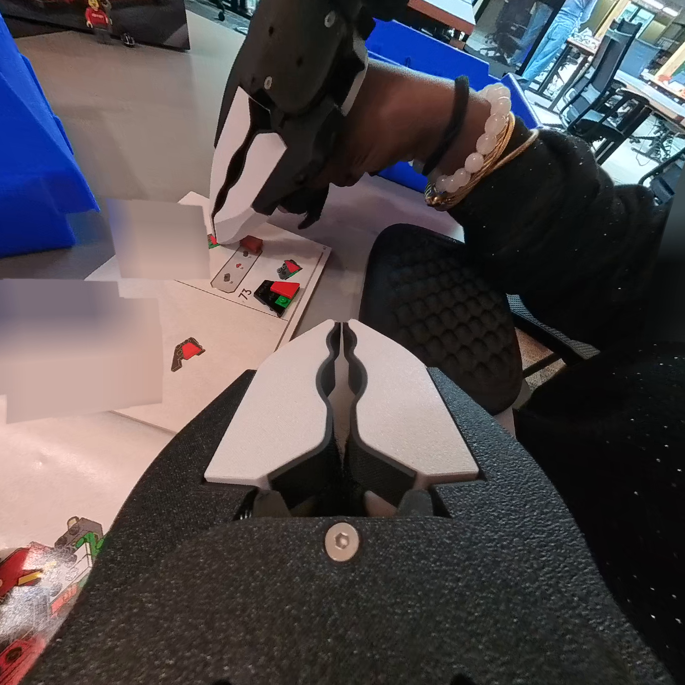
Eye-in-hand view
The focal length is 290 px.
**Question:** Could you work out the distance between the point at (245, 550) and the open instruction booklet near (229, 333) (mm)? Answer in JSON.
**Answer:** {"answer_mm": 146}

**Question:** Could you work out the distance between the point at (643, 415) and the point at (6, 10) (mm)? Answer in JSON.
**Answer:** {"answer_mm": 694}

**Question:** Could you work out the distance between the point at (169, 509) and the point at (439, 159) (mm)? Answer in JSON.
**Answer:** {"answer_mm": 222}

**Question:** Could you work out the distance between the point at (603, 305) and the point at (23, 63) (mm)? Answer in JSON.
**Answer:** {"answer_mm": 437}

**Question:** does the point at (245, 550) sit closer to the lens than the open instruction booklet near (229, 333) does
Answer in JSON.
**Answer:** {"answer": true}

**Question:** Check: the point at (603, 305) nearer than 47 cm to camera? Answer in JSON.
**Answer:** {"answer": true}

